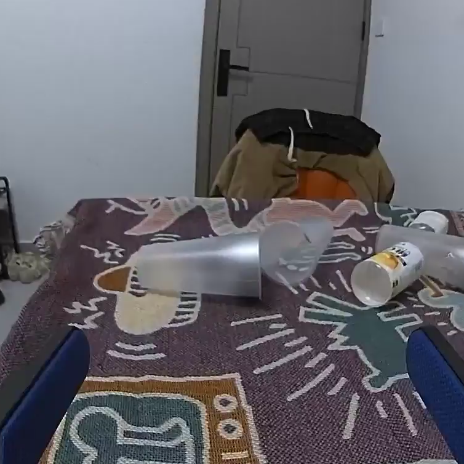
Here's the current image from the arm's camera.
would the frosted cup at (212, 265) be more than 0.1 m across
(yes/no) No
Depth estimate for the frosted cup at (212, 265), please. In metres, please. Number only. 0.442
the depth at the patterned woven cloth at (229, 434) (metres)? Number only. 0.271
